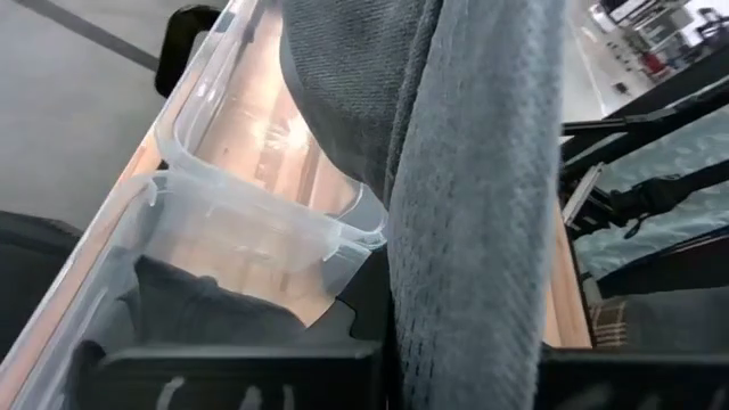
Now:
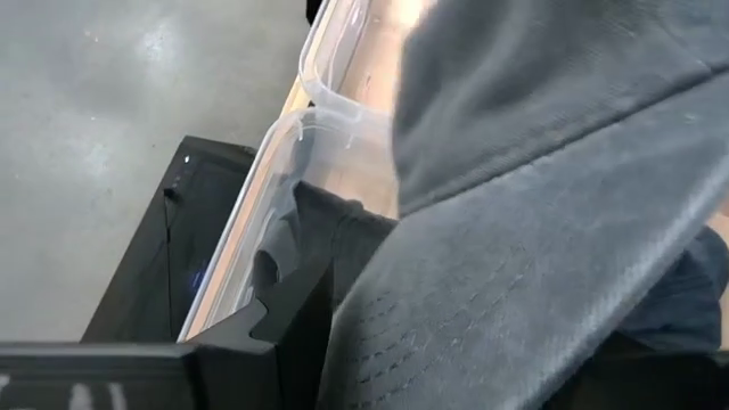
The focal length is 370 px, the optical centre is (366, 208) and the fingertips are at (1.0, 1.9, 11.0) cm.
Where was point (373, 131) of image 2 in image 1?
[236, 199]
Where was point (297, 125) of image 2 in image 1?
[151, 188]
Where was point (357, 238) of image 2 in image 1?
[210, 320]
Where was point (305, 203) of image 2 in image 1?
[148, 280]
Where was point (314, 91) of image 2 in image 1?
[171, 152]
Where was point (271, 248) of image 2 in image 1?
[101, 337]
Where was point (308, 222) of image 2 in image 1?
[149, 303]
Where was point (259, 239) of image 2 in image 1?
[83, 327]
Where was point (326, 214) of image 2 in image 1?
[172, 293]
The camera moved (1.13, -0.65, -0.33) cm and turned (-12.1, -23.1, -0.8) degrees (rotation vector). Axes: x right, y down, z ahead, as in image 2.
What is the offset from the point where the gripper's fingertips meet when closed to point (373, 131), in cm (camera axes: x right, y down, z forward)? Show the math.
In image 1: (236, 199)
Lens distortion: small
With the camera's turn undone = (236, 199) rotated by (12.1, 23.1, 0.8) degrees = (390, 120)
Shift in x = 390 - 373 = 17 px
Pixels from centre = 390 - 366 = 24 px
Depth = (focal length · move right - pixels from centre · move ahead) / shift = (370 · 1.13 - 24 · (-0.33)) / 17 = (418.1 - (-7.92)) / 17 = 426.02 / 17 = 25.1 cm
Right of the camera = (x - centre x) · depth / focal length = (373 - 366) · 25.1 / 370 = 0.5 cm
Down from the camera = (y - centre y) · depth / focal length = (131 - 208) · 25.1 / 370 = -5.2 cm
From the fingertips = (right, down, depth) - fingertips = (0.5, -5.2, 25.1) - (1.0, 1.9, 11.0) = (-0.5, -7.1, 14.1) cm
Between the fingers? no
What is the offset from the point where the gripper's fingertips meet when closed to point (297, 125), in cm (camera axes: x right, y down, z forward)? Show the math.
In image 1: (151, 188)
Lens distortion: small, but the shift is too small to rely on once the turn is undone
Estimated depth ≈ 23.6 cm
Right of the camera = (x - centre x) · depth / focal length = (297 - 366) · 23.6 / 370 = -4.4 cm
Down from the camera = (y - centre y) · depth / focal length = (125 - 208) · 23.6 / 370 = -5.3 cm
From the fingertips = (right, down, depth) - fingertips = (-4.4, -5.3, 23.6) - (1.0, 1.9, 11.0) = (-5.4, -7.2, 12.6) cm
Between the fingers? no
